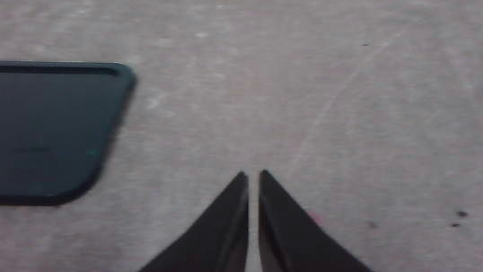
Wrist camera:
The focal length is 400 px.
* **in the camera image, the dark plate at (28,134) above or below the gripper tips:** above
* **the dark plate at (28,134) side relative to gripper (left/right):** left
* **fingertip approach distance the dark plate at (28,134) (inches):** 6.5
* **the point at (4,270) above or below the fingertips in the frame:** below
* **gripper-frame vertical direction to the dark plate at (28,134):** down
